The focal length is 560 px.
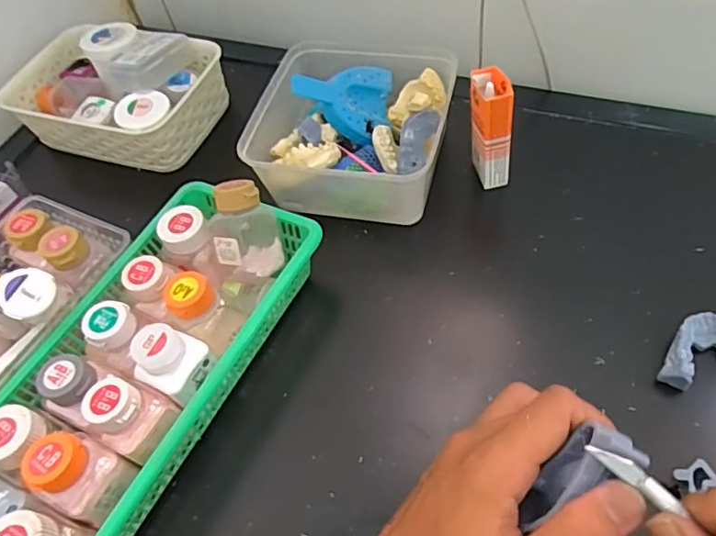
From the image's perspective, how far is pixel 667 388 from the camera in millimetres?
376

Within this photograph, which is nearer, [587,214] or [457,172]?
[587,214]

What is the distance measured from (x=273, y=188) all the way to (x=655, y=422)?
35.0 centimetres

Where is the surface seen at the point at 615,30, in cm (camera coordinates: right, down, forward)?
(23.7, -21.8, 50.1)

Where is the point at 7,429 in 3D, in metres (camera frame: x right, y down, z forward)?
(-0.209, 0.097, 0.355)

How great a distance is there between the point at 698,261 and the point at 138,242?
1.430 feet

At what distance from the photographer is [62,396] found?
0.365m

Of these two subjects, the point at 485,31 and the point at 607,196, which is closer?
the point at 607,196

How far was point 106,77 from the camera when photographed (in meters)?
0.598

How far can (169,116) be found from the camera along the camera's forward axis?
0.541 m

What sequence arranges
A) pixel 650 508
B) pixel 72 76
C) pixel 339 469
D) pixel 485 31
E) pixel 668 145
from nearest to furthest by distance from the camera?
pixel 650 508 → pixel 339 469 → pixel 668 145 → pixel 485 31 → pixel 72 76

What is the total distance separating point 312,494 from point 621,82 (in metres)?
0.459

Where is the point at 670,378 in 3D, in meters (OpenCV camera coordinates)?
(0.211, 0.075, 0.365)

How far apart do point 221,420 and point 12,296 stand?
15.9 centimetres

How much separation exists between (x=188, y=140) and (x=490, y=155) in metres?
0.298

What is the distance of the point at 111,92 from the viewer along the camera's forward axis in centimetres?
60.0

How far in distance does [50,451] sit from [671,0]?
22.64 inches

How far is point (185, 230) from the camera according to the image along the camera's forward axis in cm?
42.5

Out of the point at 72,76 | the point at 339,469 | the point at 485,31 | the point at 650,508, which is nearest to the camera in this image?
the point at 650,508

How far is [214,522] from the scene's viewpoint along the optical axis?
0.414m

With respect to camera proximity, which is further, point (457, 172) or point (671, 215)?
point (457, 172)

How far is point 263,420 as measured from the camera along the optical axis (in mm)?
443

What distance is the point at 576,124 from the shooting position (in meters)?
0.527
